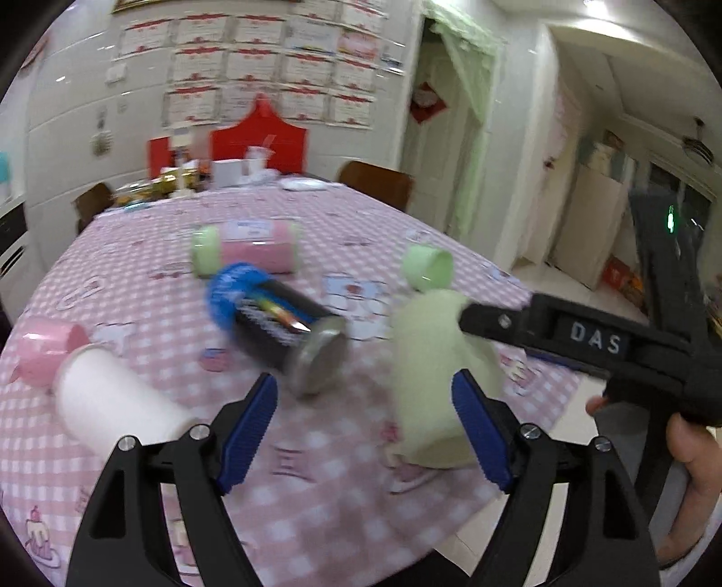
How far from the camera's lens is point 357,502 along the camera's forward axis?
13.5 cm

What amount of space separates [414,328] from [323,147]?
142.4 cm

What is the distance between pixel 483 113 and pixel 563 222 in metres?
1.95

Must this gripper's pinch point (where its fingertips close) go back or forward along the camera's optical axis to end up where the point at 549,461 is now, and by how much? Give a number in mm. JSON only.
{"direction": "back", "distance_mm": 75}

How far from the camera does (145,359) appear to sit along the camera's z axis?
19.0 cm

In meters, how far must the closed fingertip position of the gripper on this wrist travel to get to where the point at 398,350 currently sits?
0.05

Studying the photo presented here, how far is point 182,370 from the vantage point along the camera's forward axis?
7.59 inches

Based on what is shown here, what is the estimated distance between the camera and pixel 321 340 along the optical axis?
170 millimetres

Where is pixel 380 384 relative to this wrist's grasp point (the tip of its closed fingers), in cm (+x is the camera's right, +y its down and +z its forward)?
(1.4, 3.2, 8.9)

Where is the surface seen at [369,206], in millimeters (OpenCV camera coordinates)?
(18, -253, 704)

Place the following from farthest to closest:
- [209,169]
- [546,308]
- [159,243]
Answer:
[209,169] → [159,243] → [546,308]

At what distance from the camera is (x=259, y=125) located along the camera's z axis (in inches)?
35.23

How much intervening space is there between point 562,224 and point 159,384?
386.3 centimetres

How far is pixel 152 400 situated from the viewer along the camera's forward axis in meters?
0.11

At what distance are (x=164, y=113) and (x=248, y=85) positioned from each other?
1.337ft

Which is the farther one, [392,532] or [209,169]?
[209,169]

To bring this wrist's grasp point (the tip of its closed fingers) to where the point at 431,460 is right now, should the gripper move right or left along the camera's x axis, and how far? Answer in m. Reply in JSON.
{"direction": "right", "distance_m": 0.040}

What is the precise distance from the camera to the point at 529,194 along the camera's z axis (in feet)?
6.21

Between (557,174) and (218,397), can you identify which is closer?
(218,397)

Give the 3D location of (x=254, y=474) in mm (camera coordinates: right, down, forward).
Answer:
(-67, 106, 139)

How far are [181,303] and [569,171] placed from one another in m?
3.51

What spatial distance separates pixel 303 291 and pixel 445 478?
244 mm

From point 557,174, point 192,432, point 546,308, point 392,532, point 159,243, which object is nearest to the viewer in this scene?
point 192,432

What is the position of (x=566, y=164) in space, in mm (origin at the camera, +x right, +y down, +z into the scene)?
(2259, -1532, 2200)

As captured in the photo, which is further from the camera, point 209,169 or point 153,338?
point 209,169

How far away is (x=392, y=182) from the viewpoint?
0.91 metres

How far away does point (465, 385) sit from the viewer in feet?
0.33
